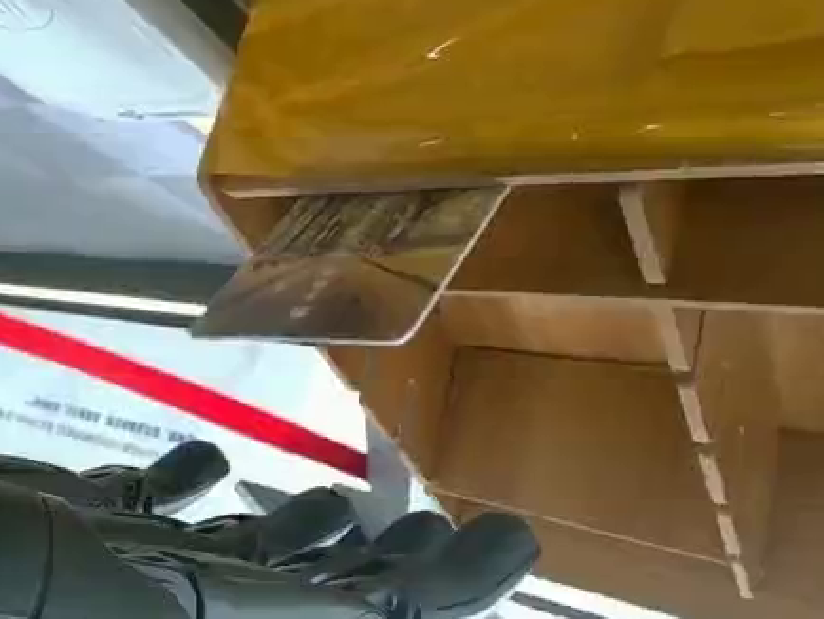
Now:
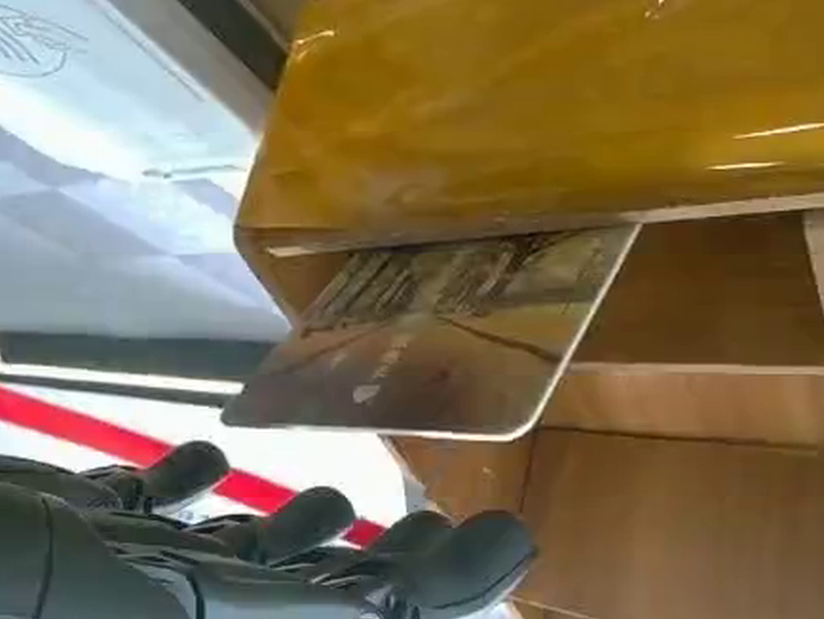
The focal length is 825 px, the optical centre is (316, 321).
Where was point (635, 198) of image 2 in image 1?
[504, 167]
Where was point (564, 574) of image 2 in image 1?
[472, 468]
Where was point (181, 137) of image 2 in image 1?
[154, 86]
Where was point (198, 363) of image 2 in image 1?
[167, 285]
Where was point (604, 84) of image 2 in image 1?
[489, 74]
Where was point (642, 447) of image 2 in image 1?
[545, 364]
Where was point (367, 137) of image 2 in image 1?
[309, 102]
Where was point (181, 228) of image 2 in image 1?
[152, 146]
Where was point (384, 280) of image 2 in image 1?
[319, 223]
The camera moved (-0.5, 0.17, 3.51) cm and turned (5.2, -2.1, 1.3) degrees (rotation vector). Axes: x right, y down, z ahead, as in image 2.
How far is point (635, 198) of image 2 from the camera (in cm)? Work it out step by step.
Same point in image 1: (504, 167)
Lens distortion: small
With the camera's turn undone = (504, 167) rotated by (-5.2, 2.1, -1.3) degrees = (531, 238)
Parallax in x = 531 − 635 = -104 px
Pixels from centre = 531 − 316 = 215 px
Depth = (focal length × move right − pixels from centre × move ahead) ÷ parallax = (825 × (-0.5) − 215 × 3.51) ÷ (-104) = (-412.5 − 754.65) ÷ (-104) = -1167.15 ÷ (-104) = 11.2 cm
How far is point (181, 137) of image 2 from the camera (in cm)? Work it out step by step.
Same point in image 1: (154, 86)
Lens distortion: small
With the camera's turn undone = (154, 86) rotated by (-5.2, 2.1, -1.3) degrees = (184, 170)
Parallax in y = 170 − 137 = 33 px
Pixels from centre = 170 − 321 = -151 px
Depth = (focal length × move down − pixels from centre × move ahead) ÷ parallax = (825 × 0.17 − (-151) × 3.51) ÷ 33 = (140.25 − (-530.01)) ÷ 33 = 670.26 ÷ 33 = 20.3 cm
